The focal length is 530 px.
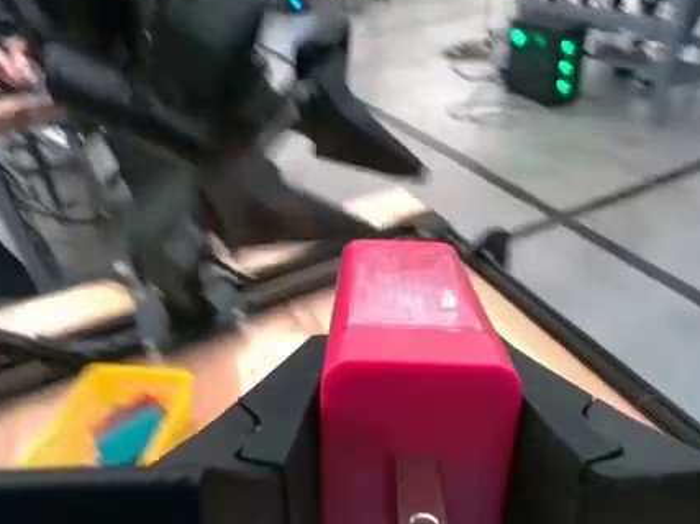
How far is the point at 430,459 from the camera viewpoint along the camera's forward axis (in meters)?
0.076

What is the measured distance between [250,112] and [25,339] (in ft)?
1.513

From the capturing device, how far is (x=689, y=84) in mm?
3335

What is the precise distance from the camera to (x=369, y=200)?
2.908 ft

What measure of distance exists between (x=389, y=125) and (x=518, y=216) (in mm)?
1317

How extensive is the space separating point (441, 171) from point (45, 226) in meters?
1.910

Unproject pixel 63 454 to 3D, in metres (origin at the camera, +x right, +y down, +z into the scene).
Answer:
(-0.267, 0.179, 0.493)

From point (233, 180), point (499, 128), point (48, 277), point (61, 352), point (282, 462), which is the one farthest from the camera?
point (499, 128)

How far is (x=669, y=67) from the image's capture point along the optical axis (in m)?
2.902

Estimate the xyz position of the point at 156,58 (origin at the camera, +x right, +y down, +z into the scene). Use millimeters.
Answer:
(-92, -97, 255)

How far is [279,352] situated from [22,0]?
438mm

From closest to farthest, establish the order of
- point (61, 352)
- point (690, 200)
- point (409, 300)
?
point (409, 300), point (61, 352), point (690, 200)

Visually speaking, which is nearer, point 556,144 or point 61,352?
point 61,352

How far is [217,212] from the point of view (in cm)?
26.0

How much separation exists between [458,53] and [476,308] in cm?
476.1

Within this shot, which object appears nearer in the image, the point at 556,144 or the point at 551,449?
the point at 551,449

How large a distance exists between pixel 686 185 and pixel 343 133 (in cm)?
269.9

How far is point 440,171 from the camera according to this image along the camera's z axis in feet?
9.274

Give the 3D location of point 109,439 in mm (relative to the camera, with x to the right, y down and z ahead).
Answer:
(-223, 165, 491)

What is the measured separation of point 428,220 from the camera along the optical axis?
0.788 meters

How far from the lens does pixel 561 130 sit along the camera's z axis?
10.156 feet

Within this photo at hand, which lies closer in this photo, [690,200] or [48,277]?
[48,277]

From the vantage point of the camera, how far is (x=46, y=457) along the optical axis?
0.480m
